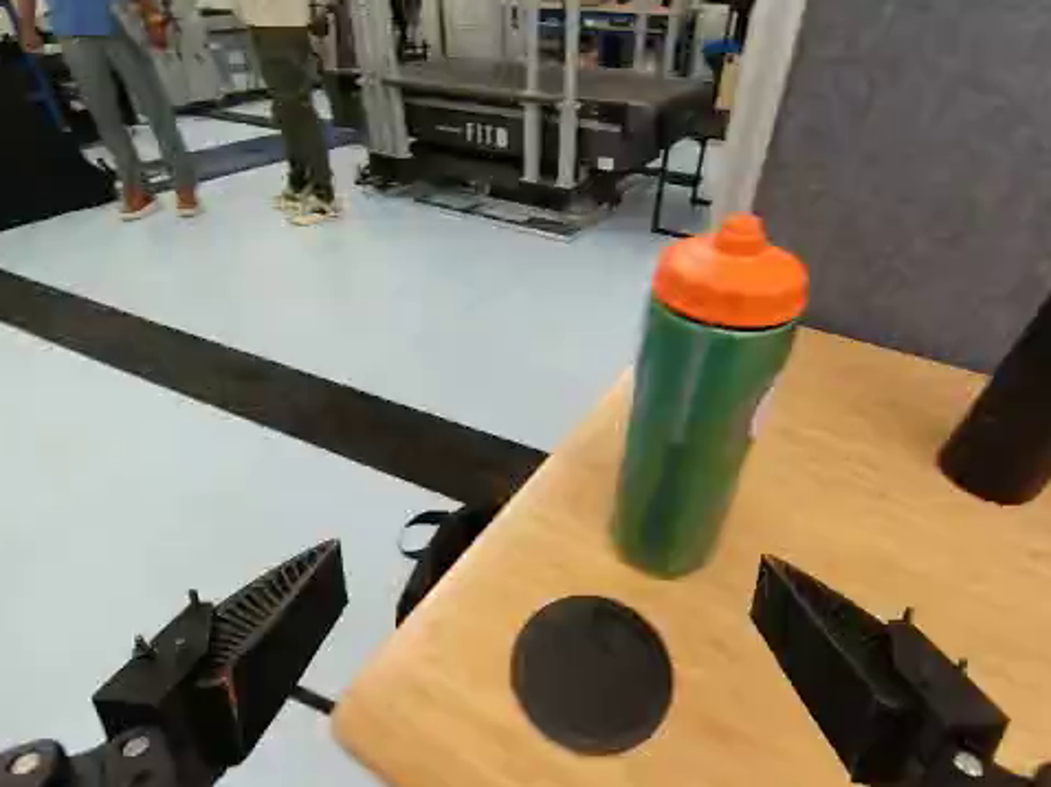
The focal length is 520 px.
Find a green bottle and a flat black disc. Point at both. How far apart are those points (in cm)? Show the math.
Green bottle: pixel (687, 405), depth ≈ 25.4 cm
Flat black disc: pixel (590, 673), depth ≈ 29.0 cm
Difference across the image ≈ 15.3 cm
Depth difference = 29.0 - 25.4 = 3.6 cm
Straight-line distance = √(difference across the image² + depth difference²) = √(15.3² + 3.6²) = 15.7 cm
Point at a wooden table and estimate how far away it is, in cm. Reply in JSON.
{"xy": [878, 533], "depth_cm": 38.0}
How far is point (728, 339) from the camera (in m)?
0.23
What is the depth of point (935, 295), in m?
0.55
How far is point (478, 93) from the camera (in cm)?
240.9
